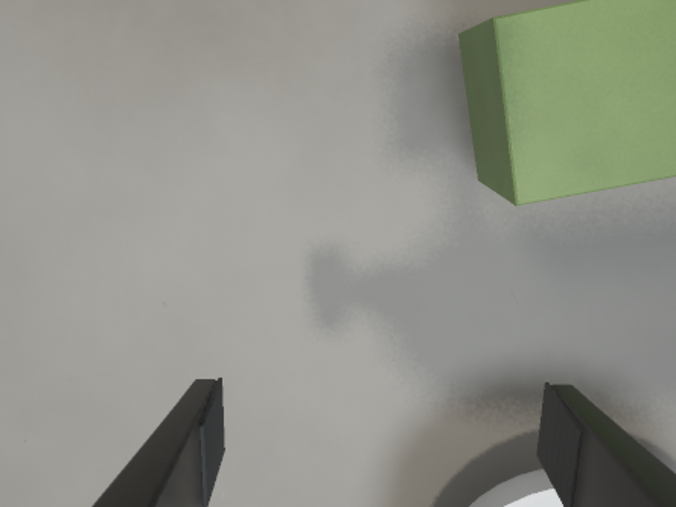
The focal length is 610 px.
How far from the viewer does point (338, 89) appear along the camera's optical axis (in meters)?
0.227

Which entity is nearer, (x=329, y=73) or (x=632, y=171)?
(x=632, y=171)

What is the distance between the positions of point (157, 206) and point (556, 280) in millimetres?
162

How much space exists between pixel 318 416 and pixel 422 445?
0.047 metres

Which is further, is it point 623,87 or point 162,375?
point 162,375

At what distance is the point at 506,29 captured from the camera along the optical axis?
0.170m

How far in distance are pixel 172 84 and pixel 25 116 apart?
58 mm

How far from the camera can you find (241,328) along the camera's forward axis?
0.828ft

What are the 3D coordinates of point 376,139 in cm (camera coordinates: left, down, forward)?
(-1.5, -4.3, 23.2)

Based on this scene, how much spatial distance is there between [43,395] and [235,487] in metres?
0.092

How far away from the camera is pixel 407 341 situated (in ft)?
0.832

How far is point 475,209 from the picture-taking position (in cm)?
23.9

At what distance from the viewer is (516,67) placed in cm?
17.3

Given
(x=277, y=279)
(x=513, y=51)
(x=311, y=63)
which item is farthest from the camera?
(x=277, y=279)

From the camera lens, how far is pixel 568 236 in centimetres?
24.1

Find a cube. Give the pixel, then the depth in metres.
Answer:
[583,95], 0.174 metres

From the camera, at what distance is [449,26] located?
0.221 meters

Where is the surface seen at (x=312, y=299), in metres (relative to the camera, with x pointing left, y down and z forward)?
(0.010, 0.019, 0.249)
